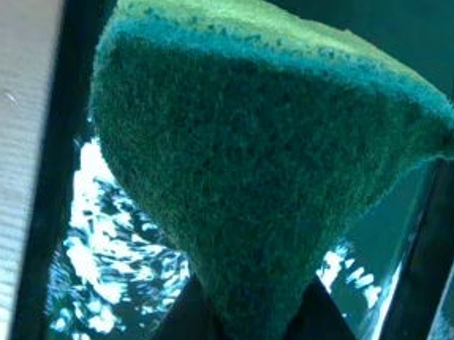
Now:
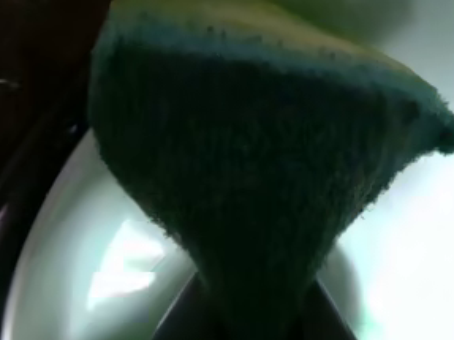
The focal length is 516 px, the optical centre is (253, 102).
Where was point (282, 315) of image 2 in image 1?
on the gripper
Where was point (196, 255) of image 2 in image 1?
on the gripper
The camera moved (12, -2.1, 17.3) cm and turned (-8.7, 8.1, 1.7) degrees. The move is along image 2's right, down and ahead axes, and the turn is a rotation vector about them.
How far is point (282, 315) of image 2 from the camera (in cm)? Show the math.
Same point in image 1: it moves with the camera, so can't triangulate
Depth by eye ≈ 7.4 cm
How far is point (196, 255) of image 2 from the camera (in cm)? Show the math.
Same point in image 1: it moves with the camera, so can't triangulate
Depth by eye ≈ 7.4 cm
